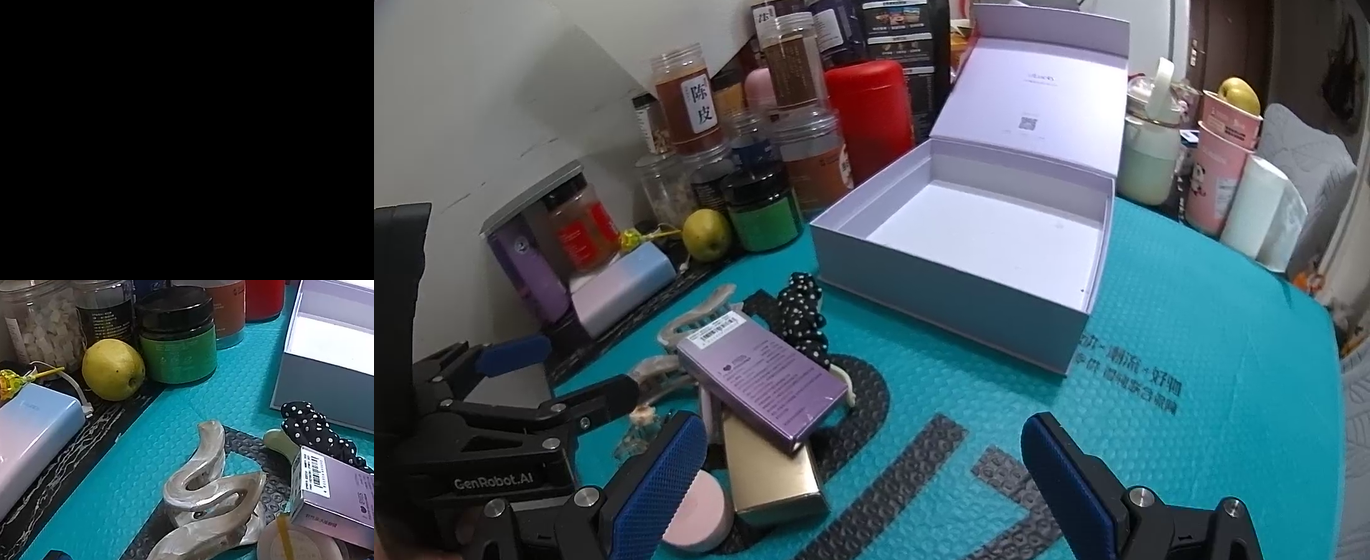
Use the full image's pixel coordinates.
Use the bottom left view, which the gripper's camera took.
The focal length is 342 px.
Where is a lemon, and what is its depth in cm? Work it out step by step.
Pixel: (112, 368)
Endpoints: (91, 390), (134, 348)
Size in the image = √((134 - 91)² + (390 - 348)²) = 60 px
Physical size ≈ 5.2 cm
Distance = focal length · physical size / size in the image = 342 · 5.2 / 60 = 29.6 cm
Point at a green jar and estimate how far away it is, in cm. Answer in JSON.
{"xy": [179, 335], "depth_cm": 28.0}
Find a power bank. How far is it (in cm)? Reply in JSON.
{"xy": [14, 446], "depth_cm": 22.6}
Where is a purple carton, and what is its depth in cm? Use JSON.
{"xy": [366, 510], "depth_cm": 15.8}
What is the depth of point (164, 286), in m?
0.33
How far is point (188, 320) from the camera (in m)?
0.28
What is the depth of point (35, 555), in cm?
20.0
